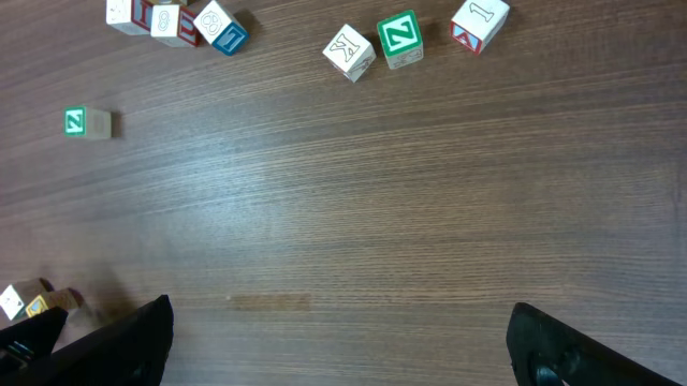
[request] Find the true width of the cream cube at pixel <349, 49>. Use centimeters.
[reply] 3.7
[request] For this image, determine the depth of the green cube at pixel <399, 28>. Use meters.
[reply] 0.270
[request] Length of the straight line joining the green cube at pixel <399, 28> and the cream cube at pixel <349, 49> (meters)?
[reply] 0.042
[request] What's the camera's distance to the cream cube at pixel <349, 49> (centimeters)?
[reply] 28.0
